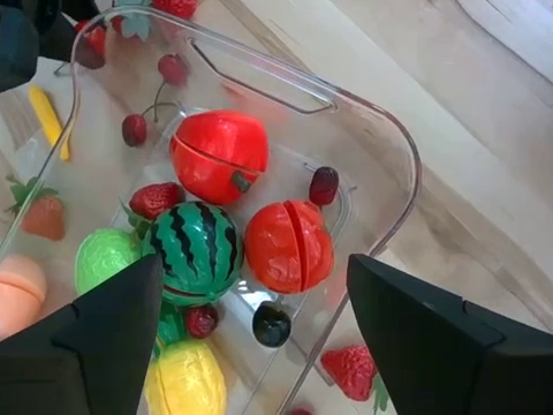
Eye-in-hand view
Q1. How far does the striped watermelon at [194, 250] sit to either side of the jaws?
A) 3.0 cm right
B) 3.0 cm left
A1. B

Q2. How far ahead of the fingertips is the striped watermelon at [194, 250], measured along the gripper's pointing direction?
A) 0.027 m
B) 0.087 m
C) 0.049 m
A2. B

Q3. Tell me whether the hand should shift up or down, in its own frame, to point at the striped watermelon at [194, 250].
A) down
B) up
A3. A

